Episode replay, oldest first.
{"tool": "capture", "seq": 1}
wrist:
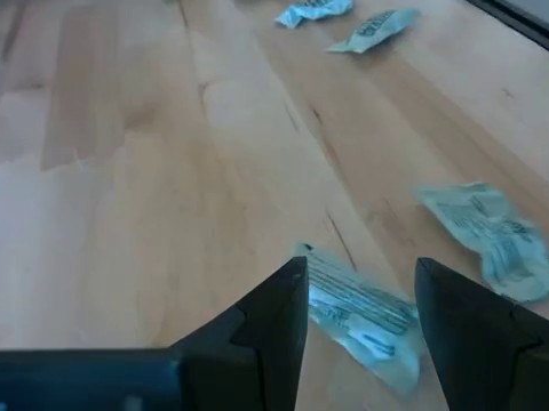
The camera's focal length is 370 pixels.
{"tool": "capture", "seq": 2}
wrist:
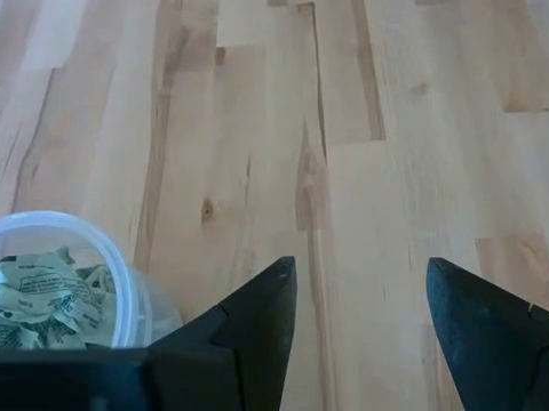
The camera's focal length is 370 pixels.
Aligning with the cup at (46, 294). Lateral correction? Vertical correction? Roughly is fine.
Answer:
Left: 12 cm, down: 3 cm
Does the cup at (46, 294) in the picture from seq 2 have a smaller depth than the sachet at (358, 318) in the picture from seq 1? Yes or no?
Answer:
No
